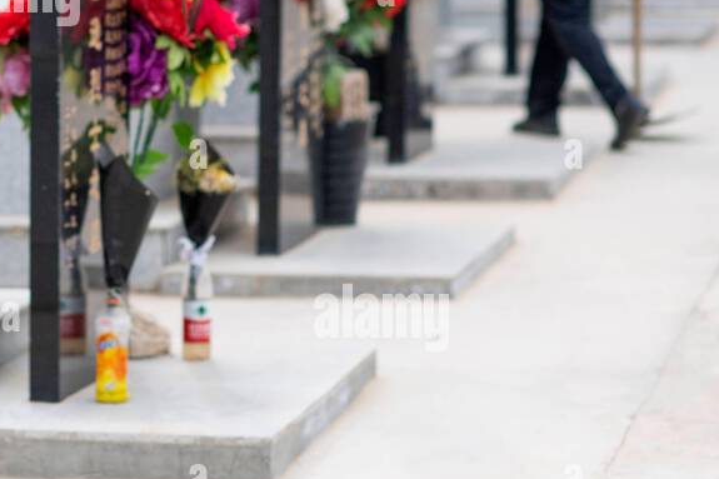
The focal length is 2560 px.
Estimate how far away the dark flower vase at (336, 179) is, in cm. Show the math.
Edge pixels: (340, 120), (340, 226)
Real size ≈ 37.0 cm
Size in the image = 226 − 120 = 106 px
Depth = focal length × real size ÷ size in the image = 2560 × 37.0 ÷ 106 = 893.6 cm
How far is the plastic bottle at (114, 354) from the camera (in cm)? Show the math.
Edge pixels: (113, 291), (111, 404)
Real size ≈ 26.9 cm
Size in the image = √((113 − 111)² + (404 − 291)²) = 113 px
Depth = focal length × real size ÷ size in the image = 2560 × 26.9 ÷ 113 = 609.4 cm
